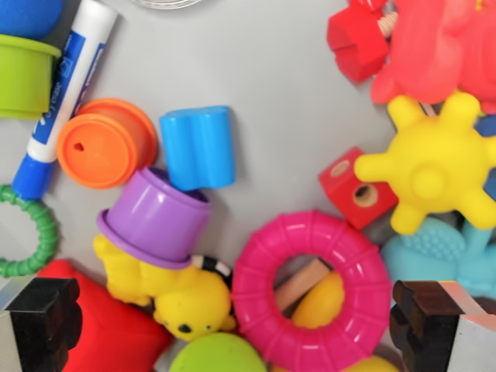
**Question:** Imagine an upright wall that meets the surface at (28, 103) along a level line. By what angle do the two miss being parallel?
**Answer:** 24 deg.

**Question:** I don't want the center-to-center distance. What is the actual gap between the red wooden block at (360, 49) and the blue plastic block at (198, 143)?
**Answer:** 6.5 centimetres.

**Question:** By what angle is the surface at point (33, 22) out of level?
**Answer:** 73 deg.

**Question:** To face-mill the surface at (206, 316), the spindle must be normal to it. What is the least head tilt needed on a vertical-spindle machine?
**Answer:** 32 deg.

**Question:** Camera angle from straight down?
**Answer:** 17 deg.

